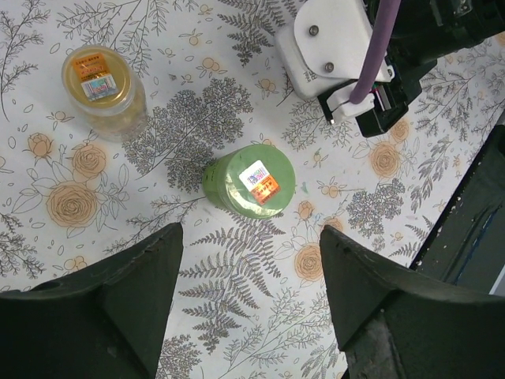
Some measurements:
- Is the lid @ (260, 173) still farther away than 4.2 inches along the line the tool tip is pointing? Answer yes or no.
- no
